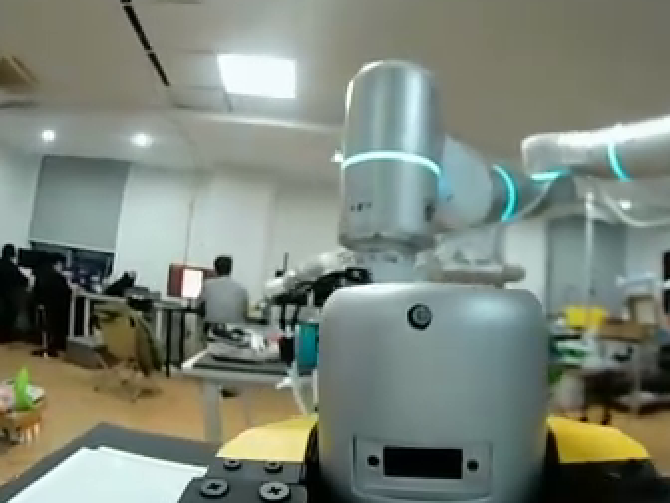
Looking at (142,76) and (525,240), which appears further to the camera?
(525,240)

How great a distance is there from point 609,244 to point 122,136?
5951 mm

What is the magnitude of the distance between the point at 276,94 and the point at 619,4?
2658 mm

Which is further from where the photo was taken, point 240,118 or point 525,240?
point 525,240

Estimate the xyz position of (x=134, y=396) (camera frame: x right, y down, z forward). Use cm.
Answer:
(-178.7, 120.5, 320.7)

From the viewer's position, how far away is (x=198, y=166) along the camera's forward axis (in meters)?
5.011

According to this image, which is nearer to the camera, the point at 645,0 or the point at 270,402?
the point at 645,0

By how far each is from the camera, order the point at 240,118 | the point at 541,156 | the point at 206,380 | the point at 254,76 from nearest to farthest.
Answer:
the point at 541,156, the point at 206,380, the point at 254,76, the point at 240,118

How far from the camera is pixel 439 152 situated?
1.318 ft

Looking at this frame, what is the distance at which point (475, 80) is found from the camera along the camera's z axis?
2785 mm

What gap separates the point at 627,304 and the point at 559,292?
2.986 feet

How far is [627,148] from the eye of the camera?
0.527 m

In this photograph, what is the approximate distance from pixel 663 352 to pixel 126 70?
5.763 meters

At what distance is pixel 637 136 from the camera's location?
0.505m

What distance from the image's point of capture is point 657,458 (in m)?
1.904

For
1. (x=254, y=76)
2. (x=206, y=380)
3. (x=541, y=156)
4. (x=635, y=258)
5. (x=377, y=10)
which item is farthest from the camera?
(x=635, y=258)

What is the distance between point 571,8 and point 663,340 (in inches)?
127.32

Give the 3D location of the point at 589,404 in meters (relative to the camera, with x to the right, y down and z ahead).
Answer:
(2.218, 1.433, 3.140)

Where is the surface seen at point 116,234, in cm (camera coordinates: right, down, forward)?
(-276.3, -18.6, 478.3)

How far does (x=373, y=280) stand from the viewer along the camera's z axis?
1.208 feet

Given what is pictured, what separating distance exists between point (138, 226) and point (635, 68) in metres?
5.245

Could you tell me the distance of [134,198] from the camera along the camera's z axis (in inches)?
191.50

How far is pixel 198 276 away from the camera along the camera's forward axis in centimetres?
450.9
